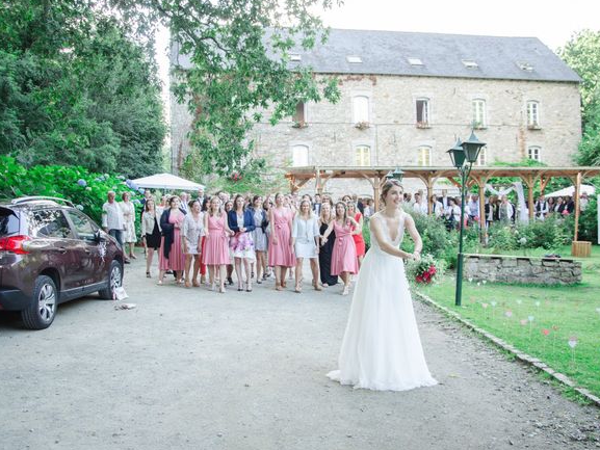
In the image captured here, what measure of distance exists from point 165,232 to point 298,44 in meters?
25.3

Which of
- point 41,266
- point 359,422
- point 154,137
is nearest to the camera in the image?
point 359,422

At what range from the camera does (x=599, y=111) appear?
38683mm

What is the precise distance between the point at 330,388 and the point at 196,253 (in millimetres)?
7145

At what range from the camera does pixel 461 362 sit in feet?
20.7

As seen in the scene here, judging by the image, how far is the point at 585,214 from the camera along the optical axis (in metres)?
24.0

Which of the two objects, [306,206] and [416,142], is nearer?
[306,206]

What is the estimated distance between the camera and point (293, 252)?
11964 mm

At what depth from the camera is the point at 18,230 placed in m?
7.19

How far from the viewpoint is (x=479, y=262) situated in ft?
46.7

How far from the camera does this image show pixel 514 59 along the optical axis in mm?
36677

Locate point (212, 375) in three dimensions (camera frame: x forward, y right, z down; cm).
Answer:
(563, -87, 151)

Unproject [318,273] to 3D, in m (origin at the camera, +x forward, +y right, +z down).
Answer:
(12.08, 0.40, 1.05)

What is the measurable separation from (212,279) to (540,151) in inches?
1185

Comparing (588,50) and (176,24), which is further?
(588,50)

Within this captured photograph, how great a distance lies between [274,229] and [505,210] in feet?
55.7

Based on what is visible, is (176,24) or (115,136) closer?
(176,24)

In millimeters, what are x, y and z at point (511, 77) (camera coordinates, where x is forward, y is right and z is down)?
(34835, 13250, -9269)

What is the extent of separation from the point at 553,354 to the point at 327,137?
28.2 m

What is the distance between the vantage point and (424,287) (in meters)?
11.9

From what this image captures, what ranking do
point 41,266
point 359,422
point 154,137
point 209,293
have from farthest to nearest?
1. point 154,137
2. point 209,293
3. point 41,266
4. point 359,422

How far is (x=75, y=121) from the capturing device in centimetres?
1860

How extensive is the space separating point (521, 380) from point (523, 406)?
82 cm
